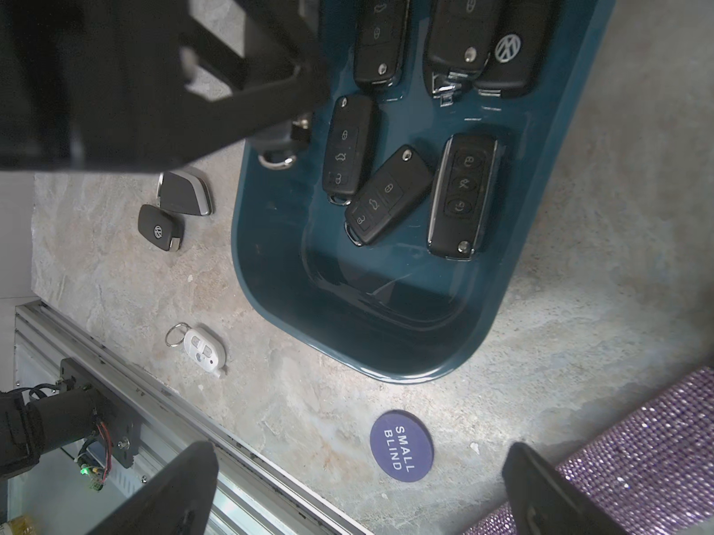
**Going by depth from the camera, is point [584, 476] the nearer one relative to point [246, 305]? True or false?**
true

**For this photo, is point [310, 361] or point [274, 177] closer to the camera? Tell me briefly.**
Looks like point [274, 177].

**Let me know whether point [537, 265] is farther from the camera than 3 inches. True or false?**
true

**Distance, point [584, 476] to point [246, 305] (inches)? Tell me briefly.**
roughly 10.9 inches

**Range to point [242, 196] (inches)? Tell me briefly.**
It's about 7.8 inches away.

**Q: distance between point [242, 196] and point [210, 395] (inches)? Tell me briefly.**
Approximately 9.0 inches.

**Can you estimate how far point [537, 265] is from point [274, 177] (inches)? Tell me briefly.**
7.0 inches

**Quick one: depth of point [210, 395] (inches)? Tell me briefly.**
Estimated at 12.7 inches.

